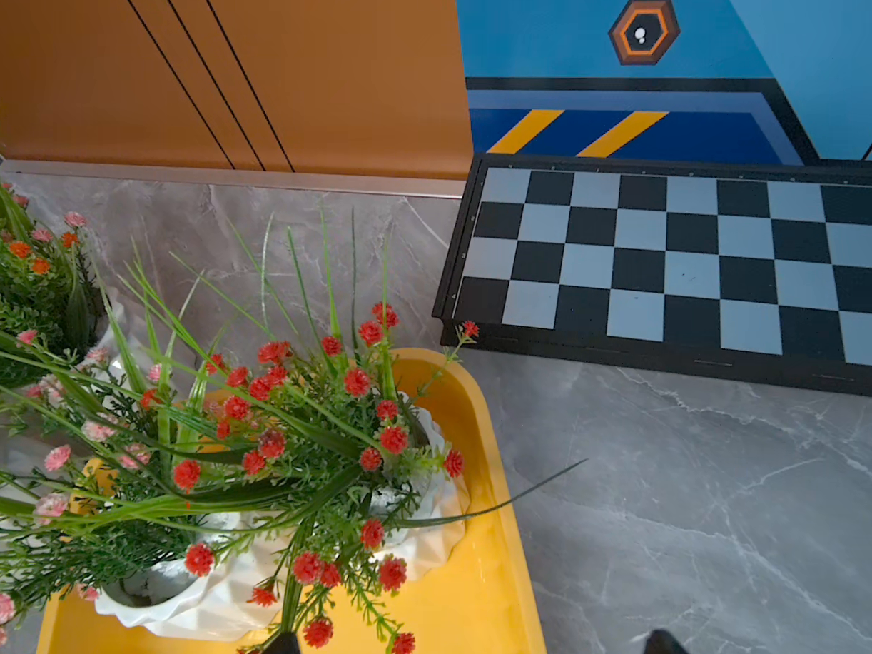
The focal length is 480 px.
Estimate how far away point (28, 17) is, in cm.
42.2
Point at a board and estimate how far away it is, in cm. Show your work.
Position in the image: (684, 263)
Edge pixels: (684, 372), (709, 166)
Apparent size = sqrt((709 - 684)^2 + (372 - 166)^2) = 208 px
Real size: about 16.0 cm
Depth = focal length * real size / apparent size = 480 * 16.0 / 208 = 36.9 cm
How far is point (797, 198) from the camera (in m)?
0.352
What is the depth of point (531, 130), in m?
0.424
